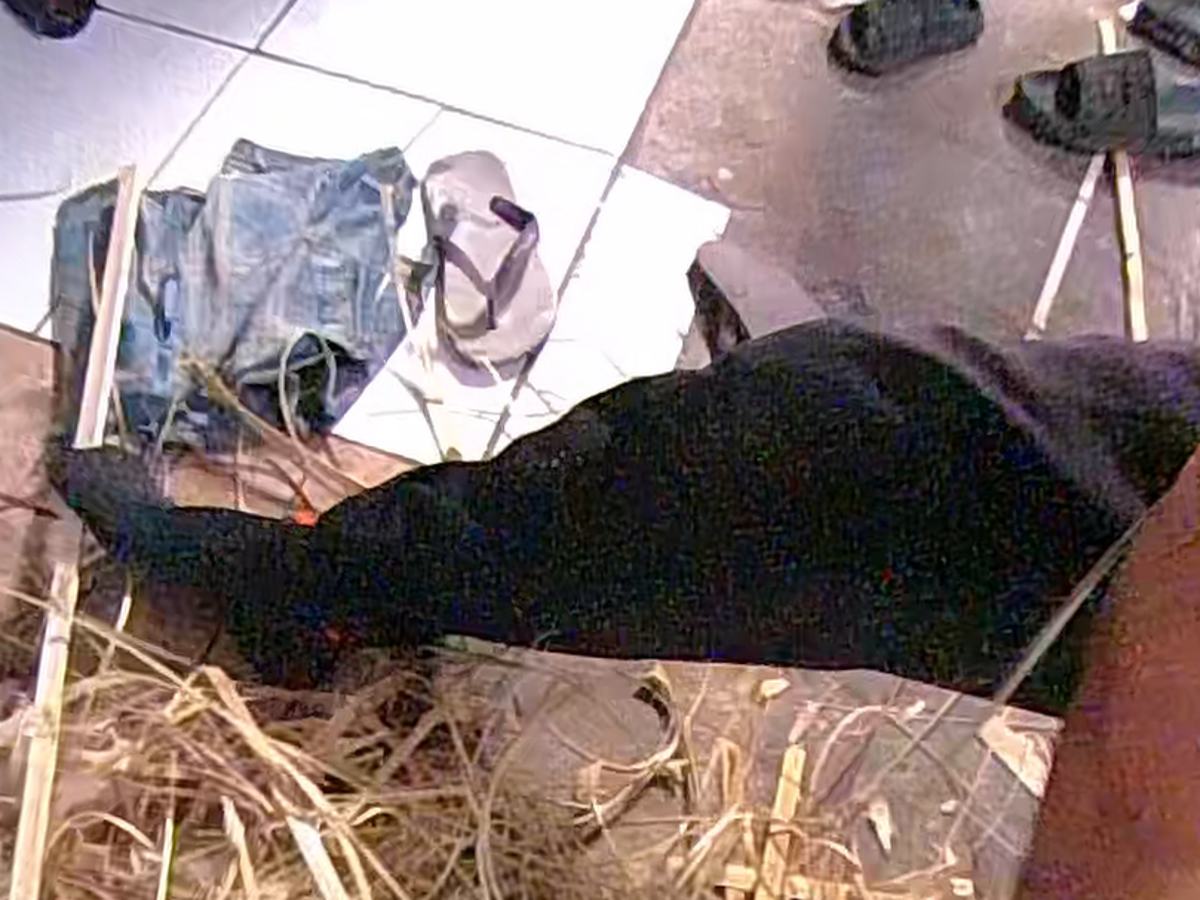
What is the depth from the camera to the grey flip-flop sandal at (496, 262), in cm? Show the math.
Edge pixels: (476, 150), (502, 373)
Real size across the line of sight ≈ 20.3 cm
Size in the image = √((502 − 476)² + (373 − 150)²) = 225 px
Focal length ≈ 1050 px
Distance = focal length × real size / size in the image = 1050 × 20.3 / 225 = 94.7 cm
